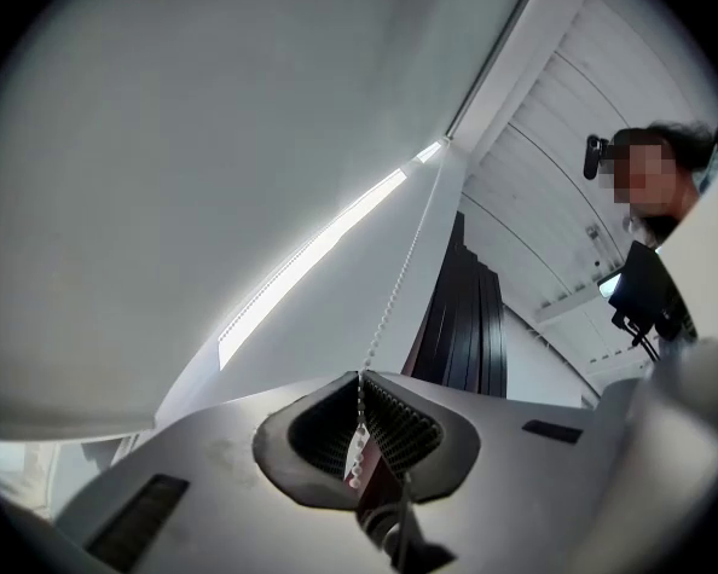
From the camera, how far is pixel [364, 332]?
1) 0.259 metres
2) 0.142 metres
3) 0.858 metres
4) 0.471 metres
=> 1) 0.259 metres
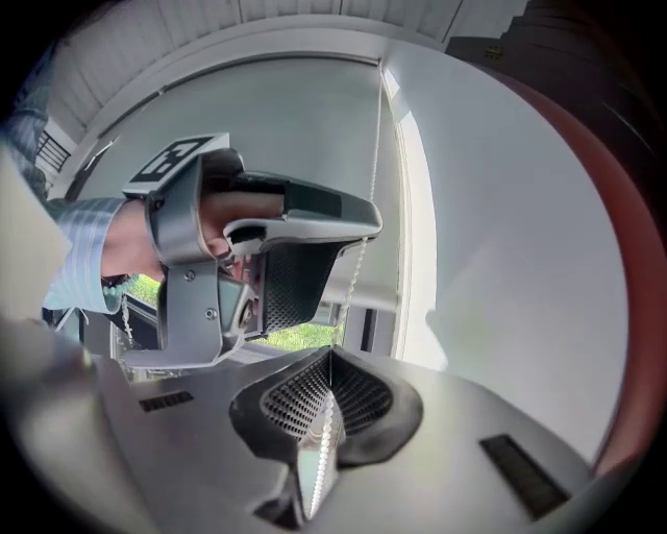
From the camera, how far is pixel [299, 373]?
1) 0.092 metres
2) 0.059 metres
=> 2) 0.059 metres
